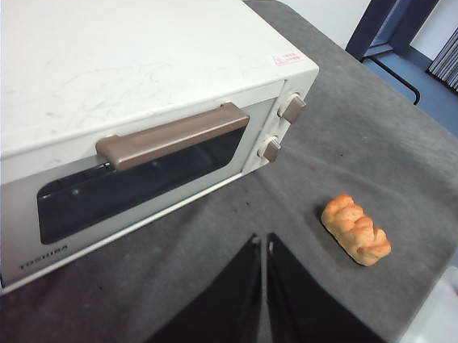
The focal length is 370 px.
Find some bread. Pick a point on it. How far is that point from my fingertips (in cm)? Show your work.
Where the fingertips would meet: pixel (267, 245), depth ~ 12.3 cm
Bread: pixel (365, 241), depth ~ 50.1 cm
Forward = object depth - fingertip depth = 50.1 - 12.3 = 37.8 cm
Right of the fingertips ~ 13.7 cm
Down from the fingertips ~ 8.6 cm
Total distance = sqrt(forward**2 + right**2 + down**2) = sqrt(37.8**2 + 13.7**2 + 8.6**2) = 41.1 cm
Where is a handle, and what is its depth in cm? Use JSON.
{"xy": [126, 152], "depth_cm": 26.6}
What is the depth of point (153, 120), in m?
0.291
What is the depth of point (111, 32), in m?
0.340
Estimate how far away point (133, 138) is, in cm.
27.7
